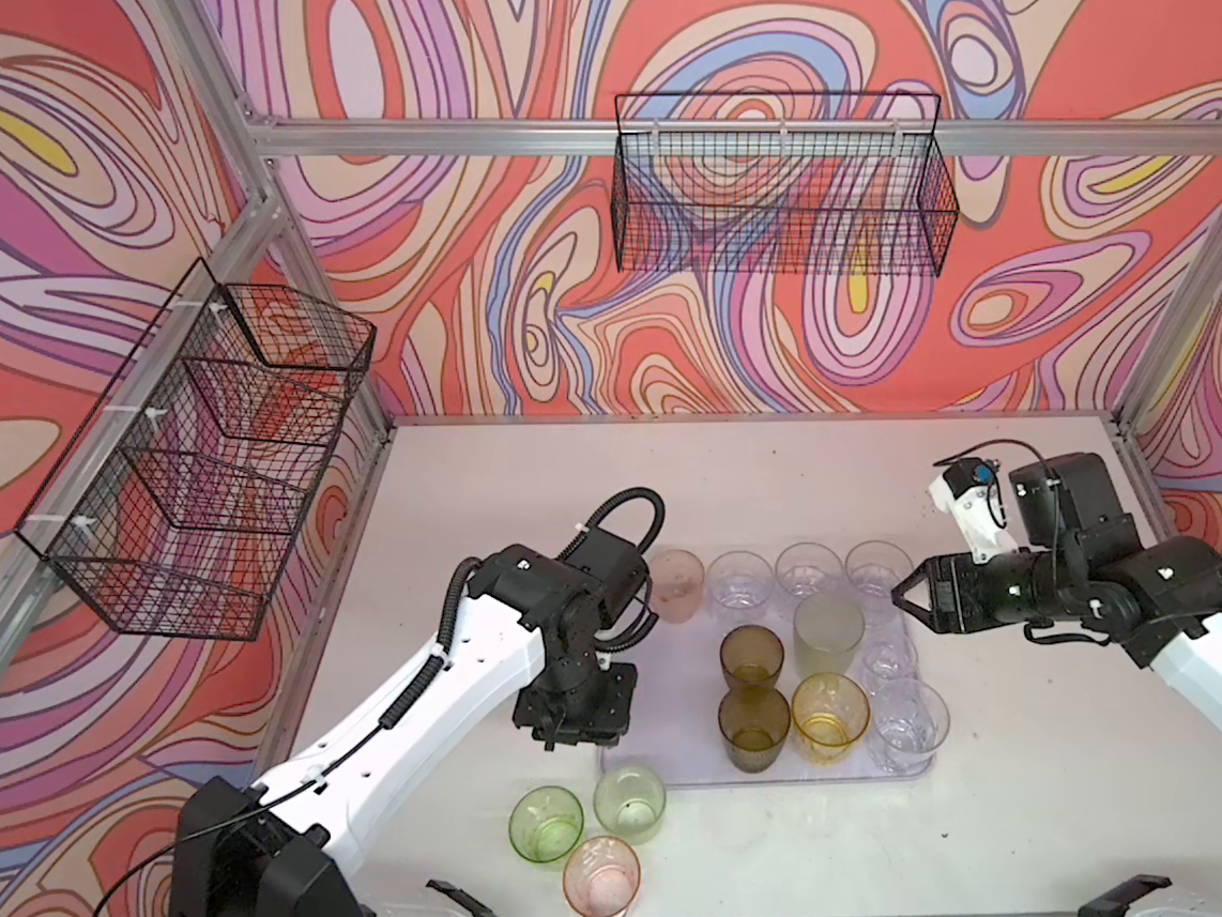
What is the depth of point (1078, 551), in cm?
55.6
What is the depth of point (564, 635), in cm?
55.7
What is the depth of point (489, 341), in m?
1.16
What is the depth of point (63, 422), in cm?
66.4
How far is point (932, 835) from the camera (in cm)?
84.2
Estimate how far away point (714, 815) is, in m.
0.85
